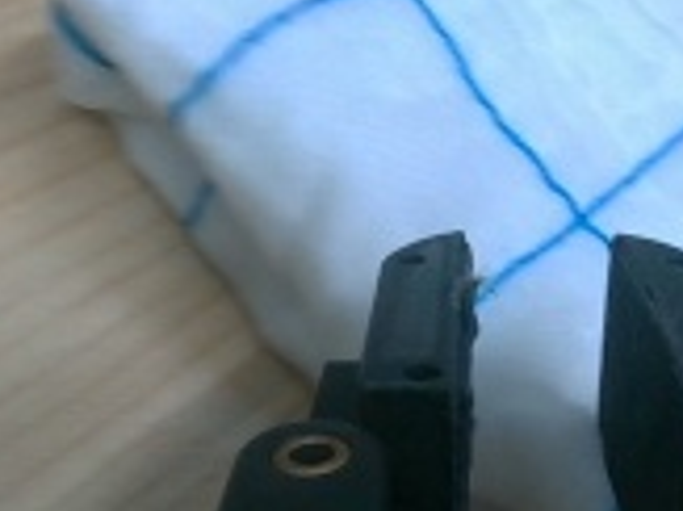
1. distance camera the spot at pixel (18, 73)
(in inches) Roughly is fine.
6 in.
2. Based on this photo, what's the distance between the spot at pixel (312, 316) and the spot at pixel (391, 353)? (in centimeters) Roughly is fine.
4 cm.
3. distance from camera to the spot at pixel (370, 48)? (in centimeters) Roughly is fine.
13 cm.
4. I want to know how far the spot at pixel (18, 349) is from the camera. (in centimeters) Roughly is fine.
13 cm.
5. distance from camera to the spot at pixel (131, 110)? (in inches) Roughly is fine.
6 in.
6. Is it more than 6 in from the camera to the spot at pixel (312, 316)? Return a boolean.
False
